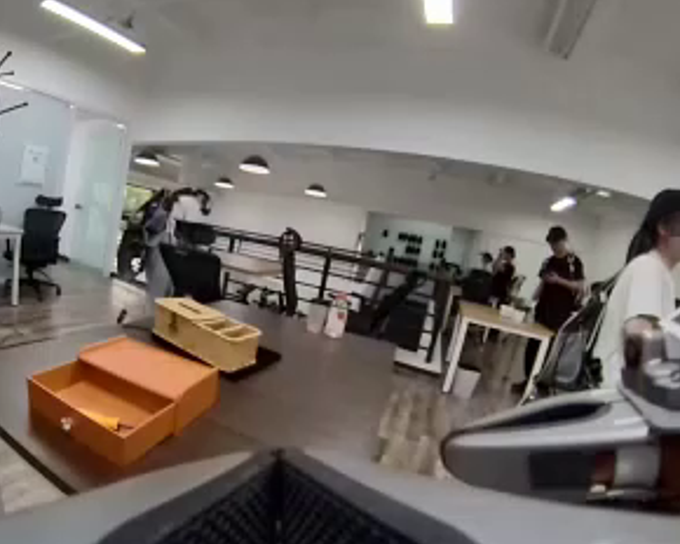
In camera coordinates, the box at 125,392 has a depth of 0.52 m.
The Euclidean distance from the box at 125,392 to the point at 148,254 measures 2.24 m.
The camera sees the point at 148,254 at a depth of 2.45 m.
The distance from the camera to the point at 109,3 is 2.79 m.
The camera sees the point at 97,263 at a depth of 4.23 m.
